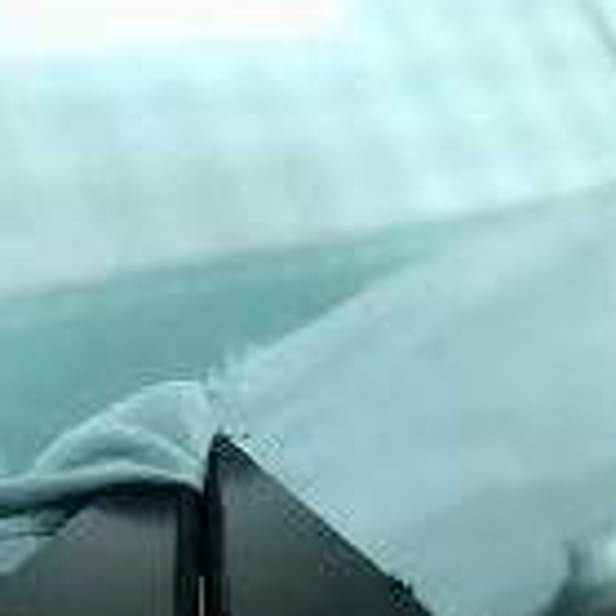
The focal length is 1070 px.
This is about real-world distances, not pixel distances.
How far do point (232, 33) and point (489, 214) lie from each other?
0.253m

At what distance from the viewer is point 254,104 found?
0.817m

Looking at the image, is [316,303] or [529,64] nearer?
[316,303]

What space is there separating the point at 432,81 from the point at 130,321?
1.212 feet

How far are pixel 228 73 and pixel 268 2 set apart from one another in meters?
0.090

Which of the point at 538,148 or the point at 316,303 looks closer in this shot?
the point at 316,303

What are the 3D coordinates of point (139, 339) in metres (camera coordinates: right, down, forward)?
(-0.110, 0.020, 0.693)

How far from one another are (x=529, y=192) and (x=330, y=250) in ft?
0.699

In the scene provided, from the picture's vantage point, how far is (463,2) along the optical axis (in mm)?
974

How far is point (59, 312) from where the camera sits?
0.675 metres

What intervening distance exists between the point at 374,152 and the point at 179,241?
197 mm

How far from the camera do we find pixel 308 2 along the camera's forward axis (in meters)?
0.889

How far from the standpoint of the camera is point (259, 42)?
846 mm

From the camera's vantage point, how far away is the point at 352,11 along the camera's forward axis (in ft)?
2.975

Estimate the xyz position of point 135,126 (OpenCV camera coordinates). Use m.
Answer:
(-0.124, -0.131, 0.760)

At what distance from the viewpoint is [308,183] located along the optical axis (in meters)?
0.808

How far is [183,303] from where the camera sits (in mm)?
718

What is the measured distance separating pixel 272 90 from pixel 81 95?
157 millimetres

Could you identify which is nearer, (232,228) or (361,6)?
(232,228)

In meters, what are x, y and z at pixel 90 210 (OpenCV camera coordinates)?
(-0.147, -0.066, 0.715)

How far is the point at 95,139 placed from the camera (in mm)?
740
